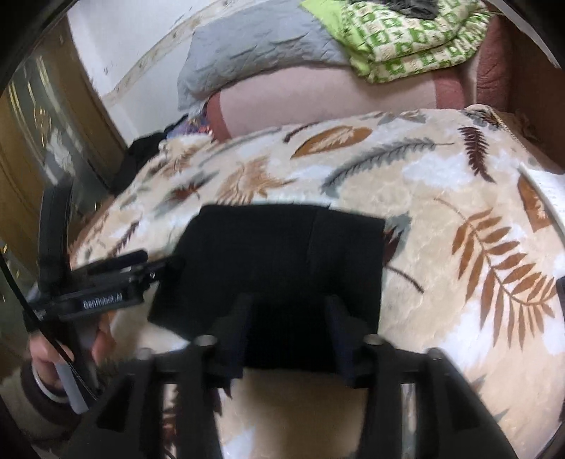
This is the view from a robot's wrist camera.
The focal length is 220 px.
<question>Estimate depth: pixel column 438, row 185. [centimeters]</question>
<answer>21.2 centimeters.</answer>
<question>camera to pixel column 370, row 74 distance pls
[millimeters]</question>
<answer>That's 362 millimeters.</answer>
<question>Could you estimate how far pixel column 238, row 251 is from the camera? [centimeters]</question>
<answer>Roughly 19.0 centimeters.</answer>
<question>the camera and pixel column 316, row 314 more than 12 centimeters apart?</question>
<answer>yes</answer>
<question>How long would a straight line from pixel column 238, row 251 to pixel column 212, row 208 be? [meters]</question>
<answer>It comes to 0.088 meters.</answer>
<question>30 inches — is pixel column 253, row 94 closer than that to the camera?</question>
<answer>yes</answer>
